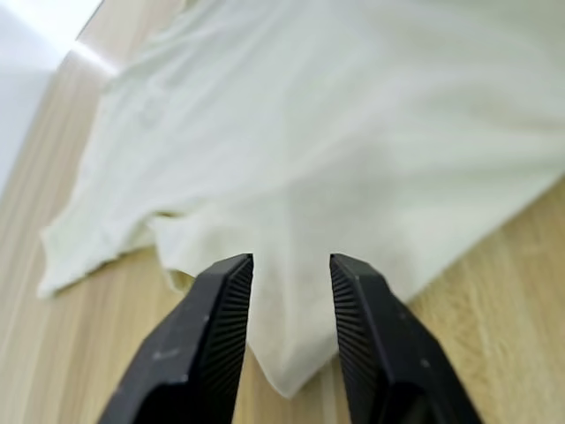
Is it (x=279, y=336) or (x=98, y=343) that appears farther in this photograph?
(x=98, y=343)

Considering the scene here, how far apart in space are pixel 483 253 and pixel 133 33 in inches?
21.21

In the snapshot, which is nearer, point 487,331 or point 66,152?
point 487,331

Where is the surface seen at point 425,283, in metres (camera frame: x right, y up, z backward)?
(0.057, -0.022, -0.109)

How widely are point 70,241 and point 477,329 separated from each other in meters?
0.346

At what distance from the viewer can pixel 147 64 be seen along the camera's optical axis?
1.028 ft

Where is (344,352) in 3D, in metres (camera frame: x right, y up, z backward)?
(0.017, -0.036, -0.078)

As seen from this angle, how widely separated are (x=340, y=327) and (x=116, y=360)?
18.1 cm

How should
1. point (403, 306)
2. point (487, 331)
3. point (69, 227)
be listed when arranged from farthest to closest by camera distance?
point (69, 227) → point (487, 331) → point (403, 306)

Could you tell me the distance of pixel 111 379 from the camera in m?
0.185

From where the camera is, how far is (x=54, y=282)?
27.0cm

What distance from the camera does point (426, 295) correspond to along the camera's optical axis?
0.108 m

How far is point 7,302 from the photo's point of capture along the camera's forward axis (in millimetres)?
342

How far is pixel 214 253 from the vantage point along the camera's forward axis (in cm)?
16.1

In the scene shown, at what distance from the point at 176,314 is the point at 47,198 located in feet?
1.519

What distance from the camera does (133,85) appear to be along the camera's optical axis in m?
0.319

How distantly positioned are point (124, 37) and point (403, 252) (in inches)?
21.66

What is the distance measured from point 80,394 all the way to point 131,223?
13.3 cm

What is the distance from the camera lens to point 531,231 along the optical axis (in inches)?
3.88

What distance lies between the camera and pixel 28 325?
28.3cm

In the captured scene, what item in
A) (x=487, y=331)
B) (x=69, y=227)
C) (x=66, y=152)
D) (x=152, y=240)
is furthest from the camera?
(x=66, y=152)

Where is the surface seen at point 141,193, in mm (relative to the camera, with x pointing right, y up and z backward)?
(-127, 32, -234)
